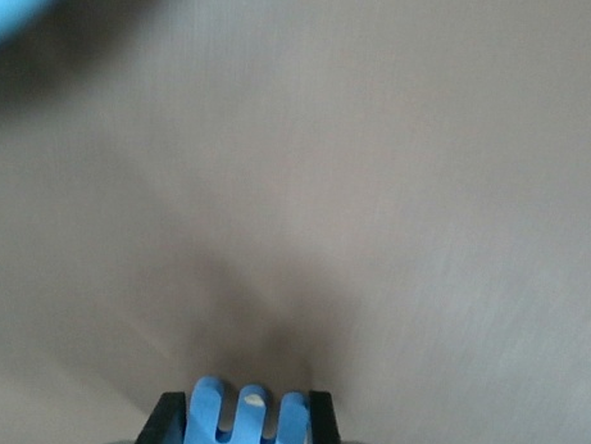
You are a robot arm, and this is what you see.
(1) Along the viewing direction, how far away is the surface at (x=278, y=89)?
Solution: 148mm
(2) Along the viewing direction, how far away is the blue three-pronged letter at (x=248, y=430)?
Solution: 147mm
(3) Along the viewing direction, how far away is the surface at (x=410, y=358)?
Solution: 158mm
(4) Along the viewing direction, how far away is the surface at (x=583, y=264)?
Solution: 154mm
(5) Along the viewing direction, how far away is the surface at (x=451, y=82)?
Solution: 148mm
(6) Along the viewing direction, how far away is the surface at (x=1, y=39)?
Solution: 144mm
